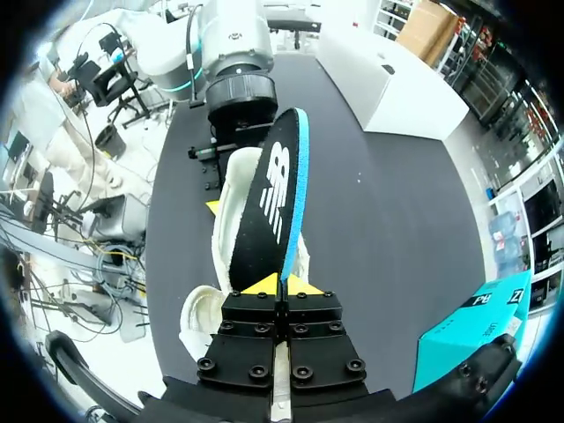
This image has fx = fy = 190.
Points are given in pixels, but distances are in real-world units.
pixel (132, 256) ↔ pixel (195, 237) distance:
0.871 meters.
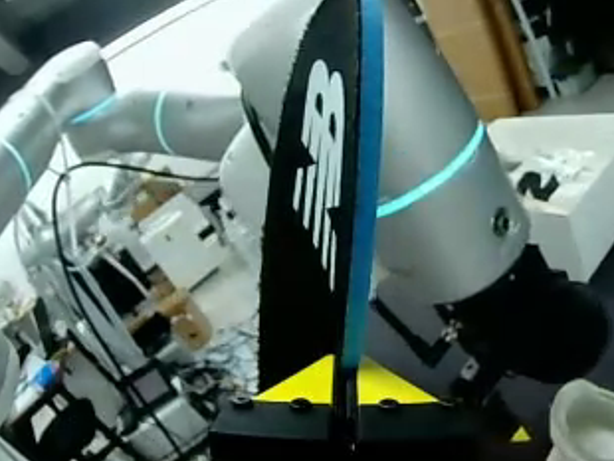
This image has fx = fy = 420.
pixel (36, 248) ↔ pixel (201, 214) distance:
2.352 meters.
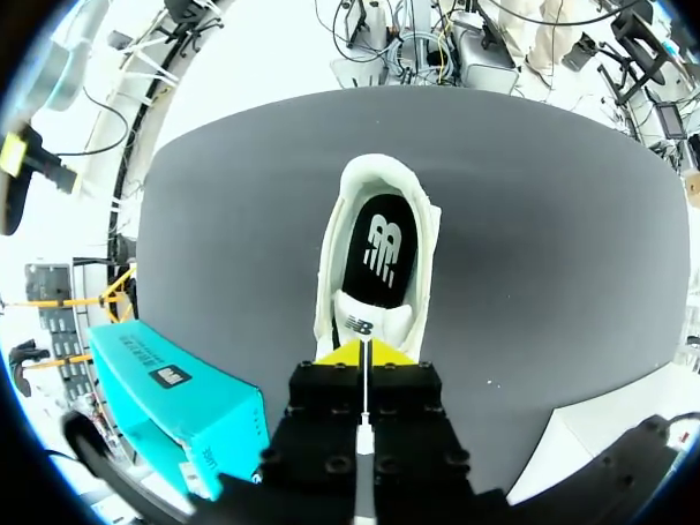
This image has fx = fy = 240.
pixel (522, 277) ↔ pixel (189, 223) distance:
0.467 meters.
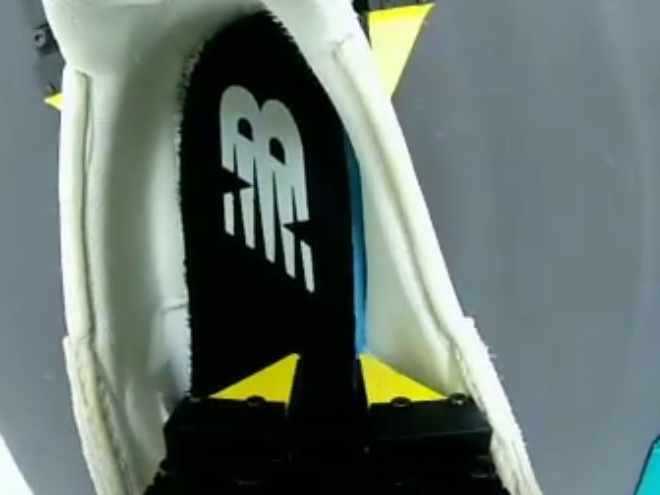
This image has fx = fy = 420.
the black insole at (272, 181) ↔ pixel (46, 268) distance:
0.122 meters.
